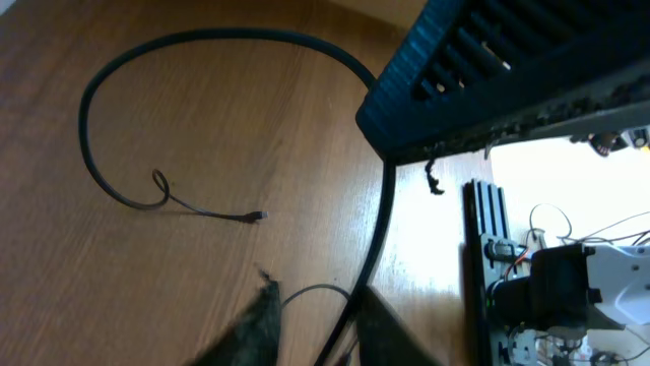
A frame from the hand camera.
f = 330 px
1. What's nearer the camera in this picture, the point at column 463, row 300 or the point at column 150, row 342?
That's the point at column 150, row 342.
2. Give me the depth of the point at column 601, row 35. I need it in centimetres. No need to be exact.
That's 6 centimeters.
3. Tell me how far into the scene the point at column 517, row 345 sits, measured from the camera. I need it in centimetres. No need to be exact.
The depth is 43 centimeters.
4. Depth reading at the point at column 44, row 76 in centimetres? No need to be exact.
Estimated at 44 centimeters.
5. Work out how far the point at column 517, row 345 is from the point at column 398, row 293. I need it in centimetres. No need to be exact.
Around 17 centimeters.
